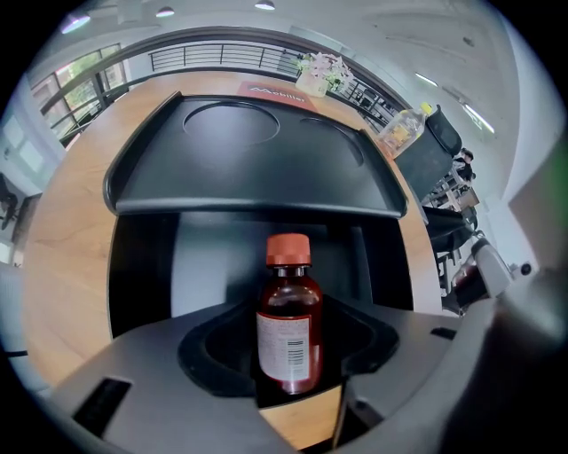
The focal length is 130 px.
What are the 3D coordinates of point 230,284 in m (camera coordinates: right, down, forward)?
(-0.049, 0.048, 0.105)

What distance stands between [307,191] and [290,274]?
55mm

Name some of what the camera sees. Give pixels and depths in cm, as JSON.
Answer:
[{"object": "small brown bottle", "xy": [288, 324], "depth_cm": 6.7}, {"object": "black moulded insert", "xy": [258, 169], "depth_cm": 8.1}]

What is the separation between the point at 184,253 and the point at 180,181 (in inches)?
2.70

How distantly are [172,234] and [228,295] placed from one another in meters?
0.075

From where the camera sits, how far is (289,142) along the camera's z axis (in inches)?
4.01

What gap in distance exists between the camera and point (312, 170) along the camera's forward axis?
97 mm

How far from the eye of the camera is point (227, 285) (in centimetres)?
10.4

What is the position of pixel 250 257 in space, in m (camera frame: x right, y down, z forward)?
(-0.033, 0.027, 0.119)

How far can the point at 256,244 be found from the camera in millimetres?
125

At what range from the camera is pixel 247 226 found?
12.7 cm

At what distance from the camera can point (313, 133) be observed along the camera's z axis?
0.119m

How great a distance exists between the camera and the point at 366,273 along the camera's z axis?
0.496 ft

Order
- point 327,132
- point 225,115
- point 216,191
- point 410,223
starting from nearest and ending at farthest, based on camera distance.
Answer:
point 216,191
point 225,115
point 327,132
point 410,223

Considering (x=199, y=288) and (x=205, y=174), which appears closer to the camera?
(x=205, y=174)

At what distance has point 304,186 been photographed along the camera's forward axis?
8.8 centimetres

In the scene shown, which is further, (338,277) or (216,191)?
(338,277)

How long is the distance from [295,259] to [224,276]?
0.227ft
